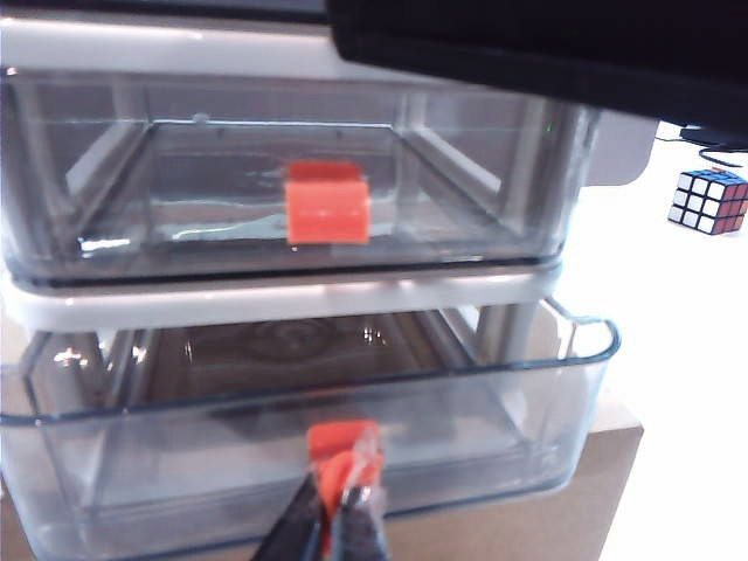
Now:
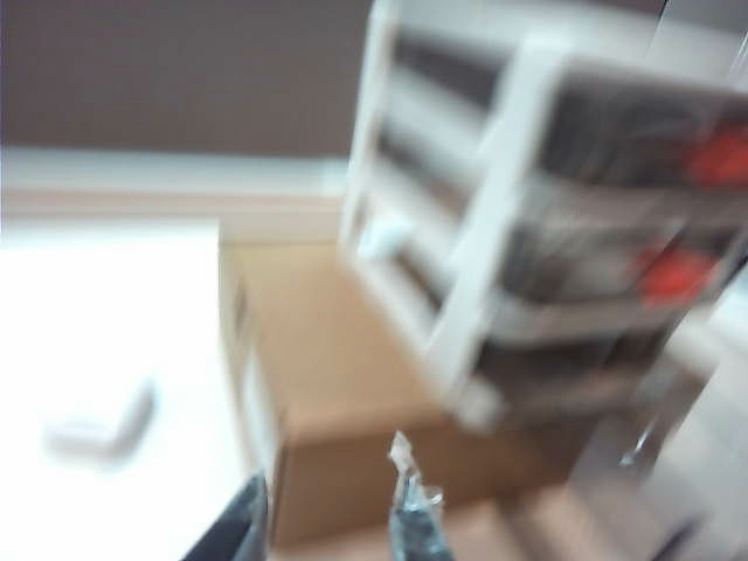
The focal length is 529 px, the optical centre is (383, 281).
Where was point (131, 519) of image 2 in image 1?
out of view
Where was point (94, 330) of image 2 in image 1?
out of view
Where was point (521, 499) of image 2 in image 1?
out of view
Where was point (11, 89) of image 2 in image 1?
out of view
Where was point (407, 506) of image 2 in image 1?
on the gripper
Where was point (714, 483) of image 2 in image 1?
out of view
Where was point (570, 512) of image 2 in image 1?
out of view
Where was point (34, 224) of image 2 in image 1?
out of view
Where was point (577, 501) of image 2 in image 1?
out of view
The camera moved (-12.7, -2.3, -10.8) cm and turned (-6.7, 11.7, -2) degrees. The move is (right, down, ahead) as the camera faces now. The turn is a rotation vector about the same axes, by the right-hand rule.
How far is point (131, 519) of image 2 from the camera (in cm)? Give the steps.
Same point in image 1: out of view, so can't triangulate
Depth: about 24.8 cm
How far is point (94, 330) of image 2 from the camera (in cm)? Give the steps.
Same point in image 1: out of view, so can't triangulate
Depth: about 35.8 cm
